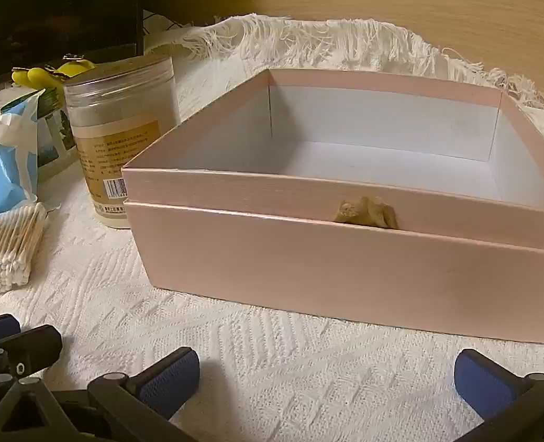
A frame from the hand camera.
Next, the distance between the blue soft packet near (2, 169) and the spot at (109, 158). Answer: about 111 millimeters
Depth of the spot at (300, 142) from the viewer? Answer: about 322 millimeters
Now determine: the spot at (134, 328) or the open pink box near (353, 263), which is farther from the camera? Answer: the spot at (134, 328)
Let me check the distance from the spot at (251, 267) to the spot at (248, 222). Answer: about 23 millimeters
